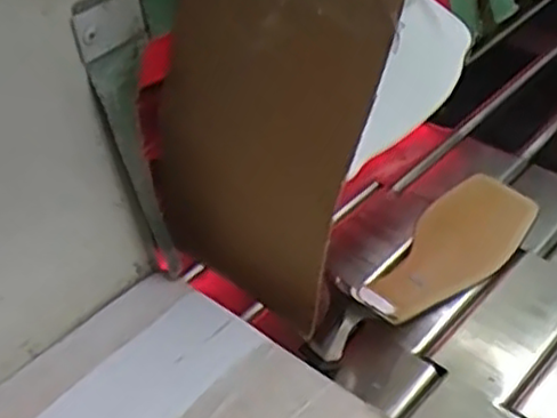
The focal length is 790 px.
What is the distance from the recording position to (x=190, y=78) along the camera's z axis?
45.0 cm

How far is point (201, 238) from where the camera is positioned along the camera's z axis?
0.493m

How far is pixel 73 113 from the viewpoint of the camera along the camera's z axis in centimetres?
43.6

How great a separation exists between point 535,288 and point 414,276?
8.5 centimetres

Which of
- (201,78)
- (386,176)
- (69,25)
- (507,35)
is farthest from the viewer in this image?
(507,35)

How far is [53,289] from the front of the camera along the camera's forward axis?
0.473 m

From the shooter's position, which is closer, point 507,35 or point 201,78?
point 201,78

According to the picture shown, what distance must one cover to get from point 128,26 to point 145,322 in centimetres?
17.9

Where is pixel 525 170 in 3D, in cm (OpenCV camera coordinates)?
(20.5, -3.2, 64.6)

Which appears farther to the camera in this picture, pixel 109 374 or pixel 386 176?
pixel 386 176

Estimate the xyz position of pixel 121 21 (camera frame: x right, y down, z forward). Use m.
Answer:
(-0.082, -0.098, 0.418)

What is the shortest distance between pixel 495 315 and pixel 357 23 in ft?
0.824

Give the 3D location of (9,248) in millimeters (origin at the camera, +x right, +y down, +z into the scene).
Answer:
(-147, 21, 441)

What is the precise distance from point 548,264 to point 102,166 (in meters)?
0.321

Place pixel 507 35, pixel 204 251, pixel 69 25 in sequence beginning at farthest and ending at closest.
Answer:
pixel 507 35 > pixel 204 251 > pixel 69 25

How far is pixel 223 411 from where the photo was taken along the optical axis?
1.428 feet

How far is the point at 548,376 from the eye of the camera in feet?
1.623

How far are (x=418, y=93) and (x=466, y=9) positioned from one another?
0.246m

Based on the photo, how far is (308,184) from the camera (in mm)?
428

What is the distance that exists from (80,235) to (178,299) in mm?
71

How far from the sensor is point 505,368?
1.644 feet

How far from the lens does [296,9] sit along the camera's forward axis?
0.396m
